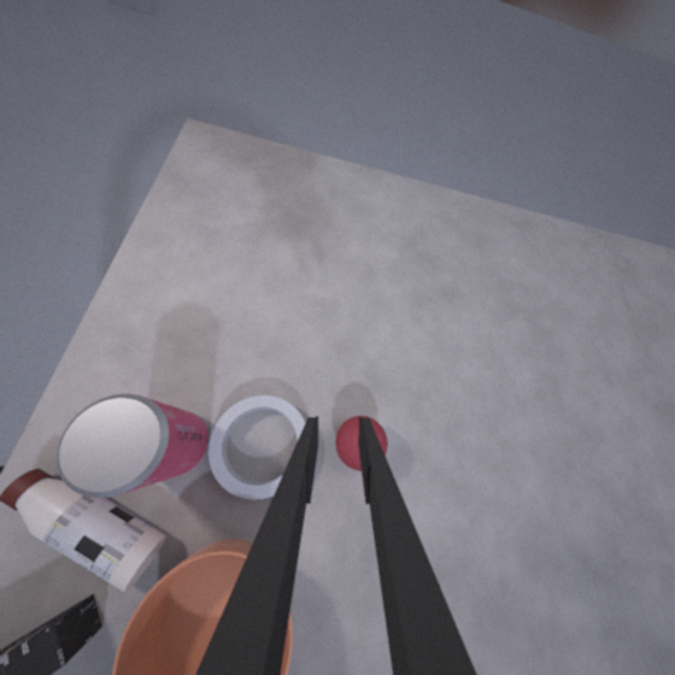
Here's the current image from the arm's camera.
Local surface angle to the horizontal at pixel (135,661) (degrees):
83
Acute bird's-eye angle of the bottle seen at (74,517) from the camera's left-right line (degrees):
29
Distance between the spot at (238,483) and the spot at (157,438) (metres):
0.115
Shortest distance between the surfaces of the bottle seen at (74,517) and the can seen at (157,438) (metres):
0.031
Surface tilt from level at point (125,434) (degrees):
0
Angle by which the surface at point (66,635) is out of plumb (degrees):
0
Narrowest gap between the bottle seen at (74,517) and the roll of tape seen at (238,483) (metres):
0.060
